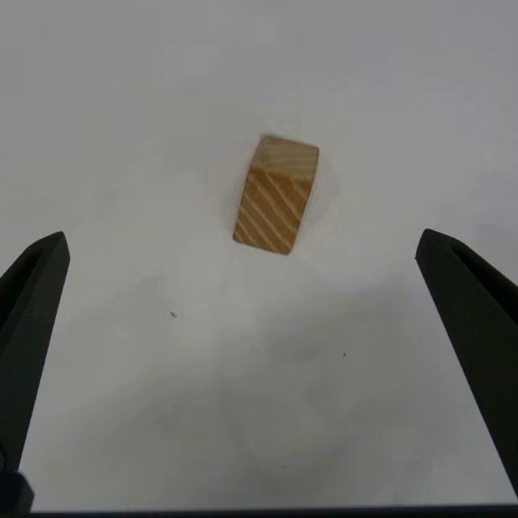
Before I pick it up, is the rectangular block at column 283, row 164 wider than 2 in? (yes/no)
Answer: No.
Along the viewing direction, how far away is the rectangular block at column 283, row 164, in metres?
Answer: 0.180 m.
